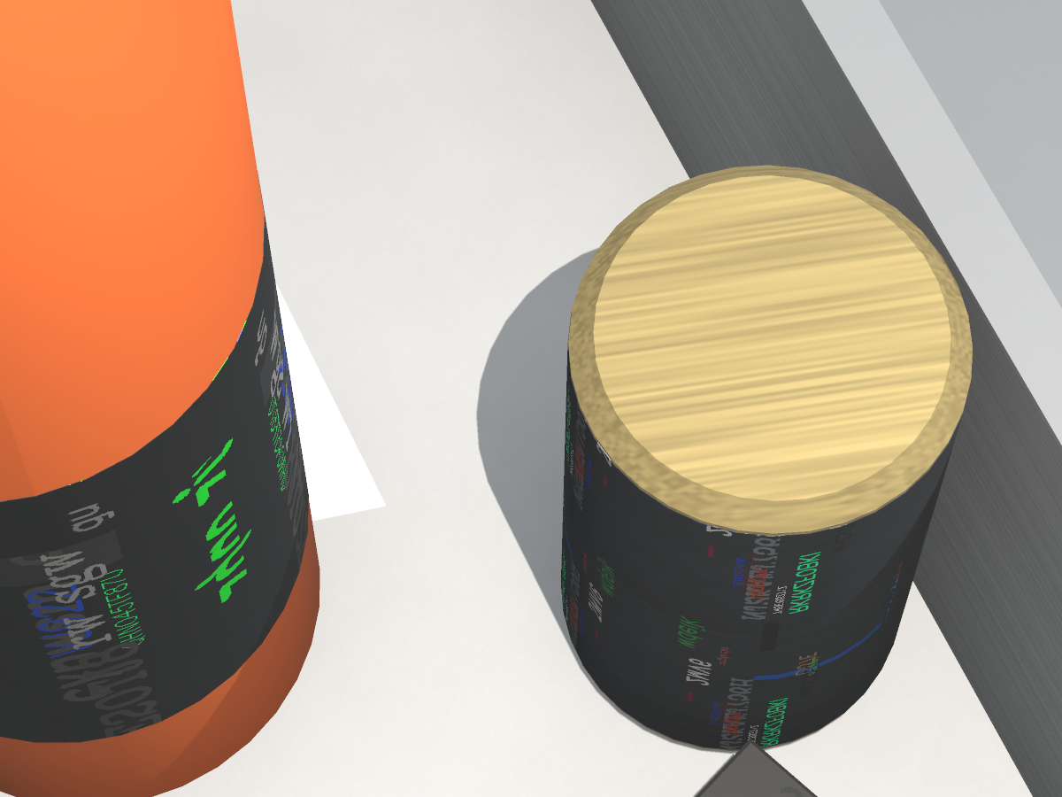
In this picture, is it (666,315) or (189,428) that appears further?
(666,315)

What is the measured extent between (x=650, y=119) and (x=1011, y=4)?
8.0cm

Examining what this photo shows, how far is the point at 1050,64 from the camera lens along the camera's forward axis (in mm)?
705

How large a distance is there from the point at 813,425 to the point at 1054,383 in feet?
0.132

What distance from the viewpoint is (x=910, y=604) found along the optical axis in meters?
0.660

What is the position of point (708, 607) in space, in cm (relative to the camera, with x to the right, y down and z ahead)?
(3.0, 3.6, 57.5)

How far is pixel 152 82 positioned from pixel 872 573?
18.7 cm

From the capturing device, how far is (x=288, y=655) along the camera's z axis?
25.09 inches

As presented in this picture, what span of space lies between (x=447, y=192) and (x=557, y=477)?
0.220 feet

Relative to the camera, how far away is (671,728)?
63.9 cm

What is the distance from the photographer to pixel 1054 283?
684 mm

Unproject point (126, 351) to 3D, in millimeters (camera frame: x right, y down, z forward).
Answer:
(-57, -7, 476)

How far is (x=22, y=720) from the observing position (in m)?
0.595

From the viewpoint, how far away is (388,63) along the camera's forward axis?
0.708 meters

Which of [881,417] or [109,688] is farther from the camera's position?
[109,688]

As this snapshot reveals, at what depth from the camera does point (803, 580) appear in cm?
56.0

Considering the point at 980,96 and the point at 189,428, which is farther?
the point at 980,96
